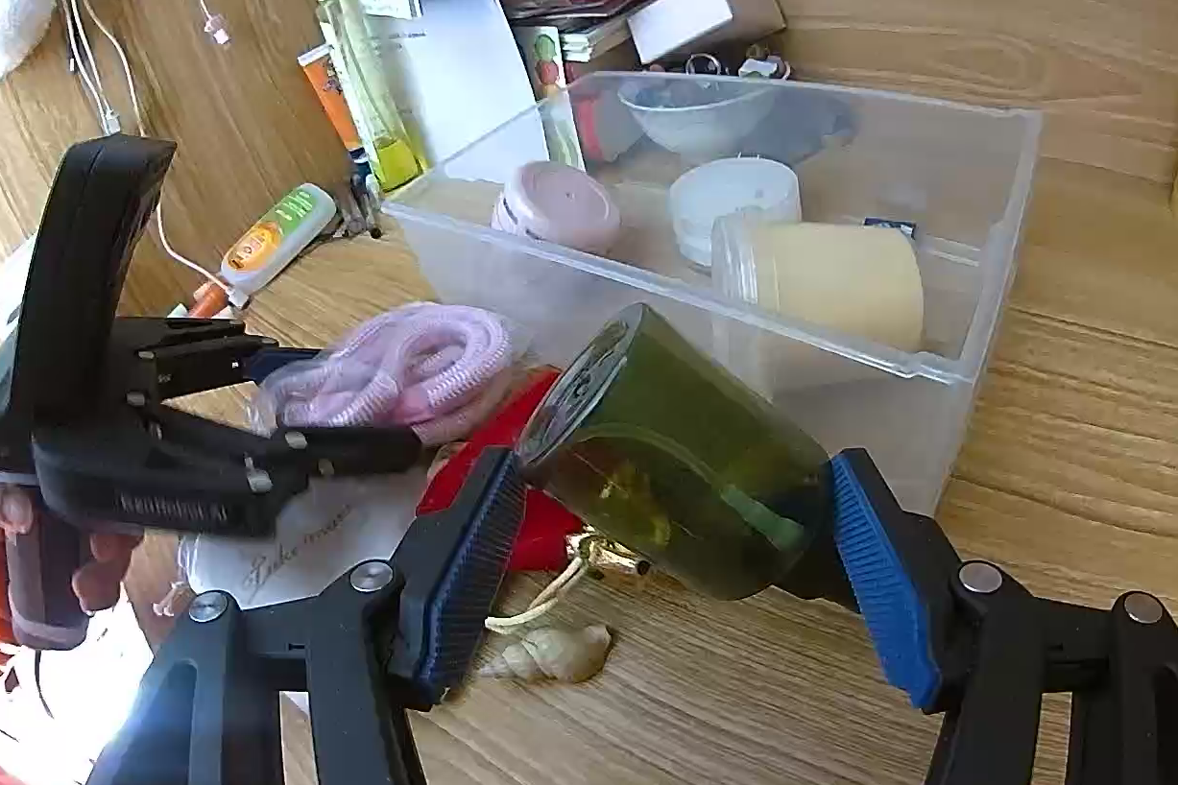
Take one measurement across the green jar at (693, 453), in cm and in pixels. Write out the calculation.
Actual size ~ 3.6 cm
Edge pixels: (621, 542), (746, 388)
Apparent size = sqrt((746 - 621)**2 + (542 - 388)**2) = 198 px
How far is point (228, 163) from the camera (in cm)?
37.0
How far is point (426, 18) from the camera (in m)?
0.350
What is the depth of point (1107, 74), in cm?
26.4
